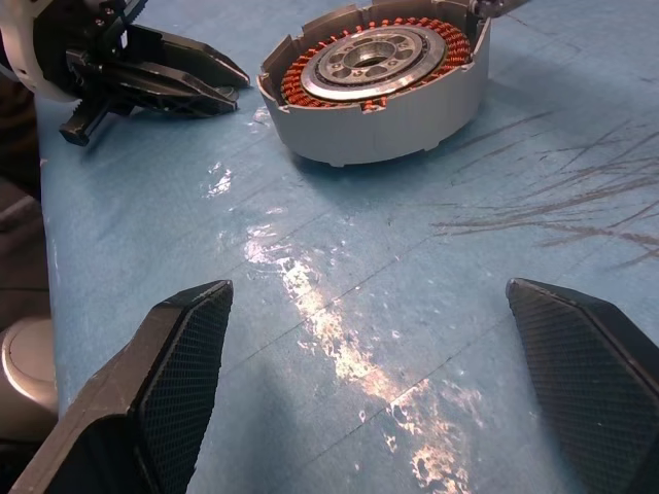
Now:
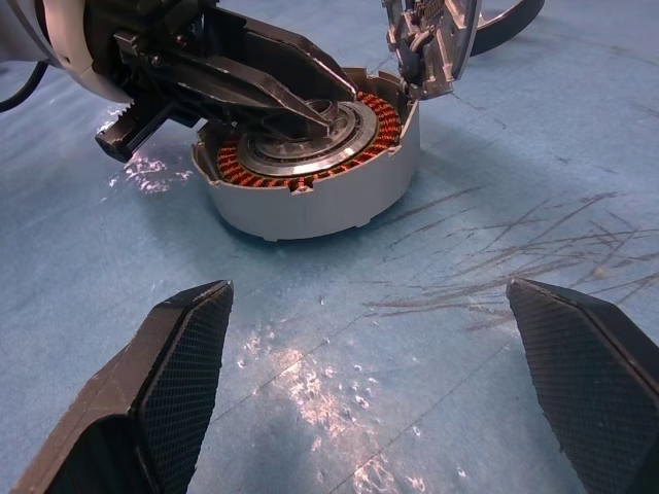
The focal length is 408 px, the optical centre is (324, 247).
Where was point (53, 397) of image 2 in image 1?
[139, 311]
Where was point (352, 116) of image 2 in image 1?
[418, 41]
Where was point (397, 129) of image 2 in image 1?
[467, 50]
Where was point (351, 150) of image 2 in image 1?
[420, 73]
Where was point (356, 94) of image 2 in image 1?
[420, 20]
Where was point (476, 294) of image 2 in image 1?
[551, 213]
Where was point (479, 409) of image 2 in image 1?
hidden
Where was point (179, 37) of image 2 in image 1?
moved
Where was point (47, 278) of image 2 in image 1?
[123, 211]
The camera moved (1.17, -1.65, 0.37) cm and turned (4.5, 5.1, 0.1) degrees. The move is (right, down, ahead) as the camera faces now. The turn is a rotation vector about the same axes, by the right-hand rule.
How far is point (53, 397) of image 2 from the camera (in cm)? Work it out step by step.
Same point in image 1: (139, 311)
Lens distortion: small
Corrected for the turn = (139, 311) rotated by (-4.5, -5.1, -0.1) degrees = (90, 349)
Disparity in y = 349 - 397 = -48 px
Pixels from centre = 349 - 247 = 102 px
Depth = (focal length * move down - pixels from centre * move ahead) / disparity = (408 * (-1.65) - 102 * 0.37) / (-48) = (-673.2 - 37.74) / (-48) = -710.94 / (-48) = 14.8 cm
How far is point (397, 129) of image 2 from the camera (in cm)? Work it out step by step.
Same point in image 1: (467, 50)
Lens distortion: small
Corrected for the turn = (467, 50) rotated by (-4.5, -5.1, -0.1) degrees = (423, 92)
Disparity in y = 92 - 129 = -37 px
Pixels from centre = 92 - 247 = -155 px
Depth = (focal length * move down - pixels from centre * move ahead) / disparity = (408 * (-1.65) - (-155) * 0.37) / (-37) = (-673.2 - (-57.35)) / (-37) = -615.85 / (-37) = 16.6 cm
